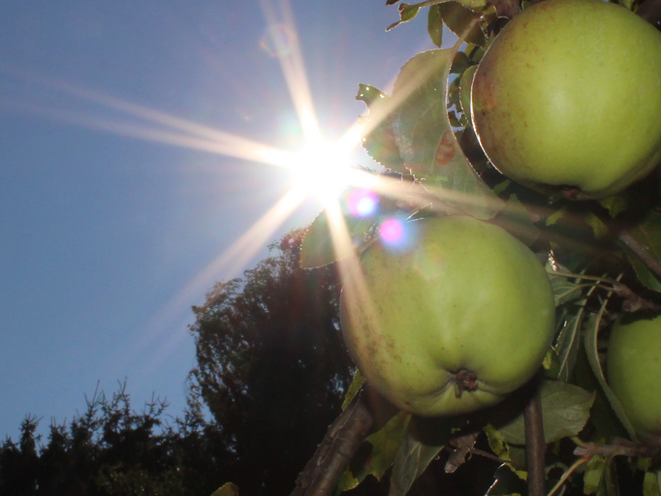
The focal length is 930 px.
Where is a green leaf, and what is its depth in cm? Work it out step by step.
Location: (435, 136)
Edge pixels: (407, 62), (463, 211)
Size in pixels = sqrt((463 - 407)^2 + (211 - 62)^2) = 159 px
Actual size: about 5.8 cm
Distance from the camera = focal length * actual size / size in pixels = 930 * 5.8 / 159 = 33.9 cm
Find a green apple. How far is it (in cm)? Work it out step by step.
Location: (448, 317)
Edge pixels: (344, 332), (552, 299)
Size in pixels = sqrt((552 - 344)^2 + (332 - 299)^2) = 211 px
Actual size: about 7.3 cm
Distance from the camera = focal length * actual size / size in pixels = 930 * 7.3 / 211 = 32.2 cm
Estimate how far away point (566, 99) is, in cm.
30.0
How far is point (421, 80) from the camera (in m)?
0.34
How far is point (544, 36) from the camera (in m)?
0.30
